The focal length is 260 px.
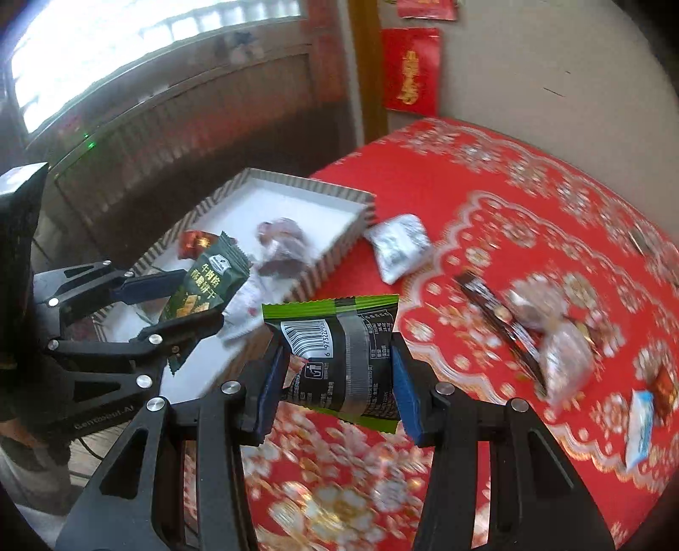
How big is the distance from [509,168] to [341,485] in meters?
0.507

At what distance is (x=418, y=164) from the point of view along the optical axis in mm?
383

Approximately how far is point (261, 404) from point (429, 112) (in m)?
0.711

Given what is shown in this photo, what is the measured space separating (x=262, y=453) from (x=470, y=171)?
0.458m

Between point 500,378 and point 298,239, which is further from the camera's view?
point 298,239

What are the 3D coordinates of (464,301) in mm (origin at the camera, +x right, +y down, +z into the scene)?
(119, 22, 223)

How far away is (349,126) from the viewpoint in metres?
0.670

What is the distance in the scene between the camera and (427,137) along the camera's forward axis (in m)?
0.452

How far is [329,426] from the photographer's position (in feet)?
0.567

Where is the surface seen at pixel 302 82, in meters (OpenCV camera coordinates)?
(-0.079, -0.458, 0.486)

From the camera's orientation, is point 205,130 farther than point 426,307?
Yes

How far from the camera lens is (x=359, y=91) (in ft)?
1.883

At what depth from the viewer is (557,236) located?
255 mm

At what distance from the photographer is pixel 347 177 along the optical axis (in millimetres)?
377

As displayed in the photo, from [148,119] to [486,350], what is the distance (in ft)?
1.899

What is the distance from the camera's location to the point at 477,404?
7.0cm

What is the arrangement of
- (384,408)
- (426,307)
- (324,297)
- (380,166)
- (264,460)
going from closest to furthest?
(384,408), (264,460), (426,307), (324,297), (380,166)
